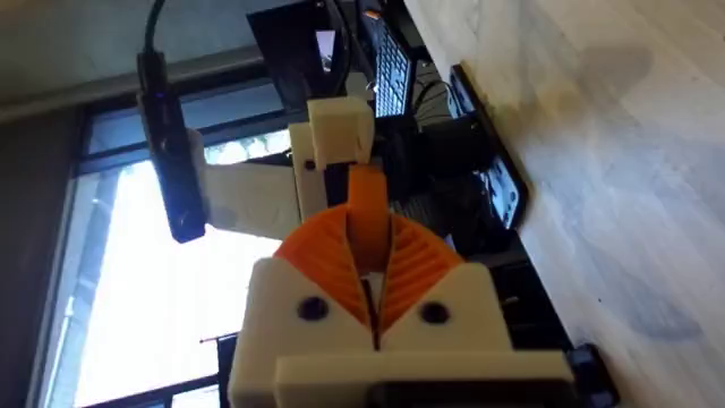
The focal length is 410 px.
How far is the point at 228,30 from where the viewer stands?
324.5 centimetres

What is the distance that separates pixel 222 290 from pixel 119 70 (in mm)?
1903

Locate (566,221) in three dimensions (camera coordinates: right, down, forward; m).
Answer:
(0.155, 0.018, 0.322)

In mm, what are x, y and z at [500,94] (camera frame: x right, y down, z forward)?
(125, -98, 391)

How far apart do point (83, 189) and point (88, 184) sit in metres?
0.055

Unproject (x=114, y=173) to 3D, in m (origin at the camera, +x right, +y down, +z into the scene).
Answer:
(-1.863, -0.179, 3.056)

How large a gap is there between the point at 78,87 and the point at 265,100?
54.50 inches

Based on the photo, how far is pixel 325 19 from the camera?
76.00 inches

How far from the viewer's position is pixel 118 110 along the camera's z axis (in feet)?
10.851

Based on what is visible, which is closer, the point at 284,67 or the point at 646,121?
the point at 646,121

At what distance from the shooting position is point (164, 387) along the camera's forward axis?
2299 millimetres

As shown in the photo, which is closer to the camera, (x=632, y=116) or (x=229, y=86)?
(x=632, y=116)

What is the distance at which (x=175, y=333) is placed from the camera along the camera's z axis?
2.495m

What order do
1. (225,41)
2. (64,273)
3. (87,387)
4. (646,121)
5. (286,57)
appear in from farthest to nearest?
(225,41) > (64,273) > (87,387) > (286,57) > (646,121)

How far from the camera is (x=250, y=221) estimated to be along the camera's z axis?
33.3 cm

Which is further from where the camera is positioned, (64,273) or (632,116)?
(64,273)

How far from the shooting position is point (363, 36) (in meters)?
1.063

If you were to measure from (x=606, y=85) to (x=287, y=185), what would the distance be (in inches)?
8.54

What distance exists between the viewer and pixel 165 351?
2438 millimetres

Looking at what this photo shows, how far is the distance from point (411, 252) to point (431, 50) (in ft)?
1.622

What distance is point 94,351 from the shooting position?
2433 millimetres

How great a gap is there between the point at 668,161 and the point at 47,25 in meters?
3.590

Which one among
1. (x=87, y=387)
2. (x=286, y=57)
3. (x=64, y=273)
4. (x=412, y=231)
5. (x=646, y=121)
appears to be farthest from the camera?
(x=64, y=273)
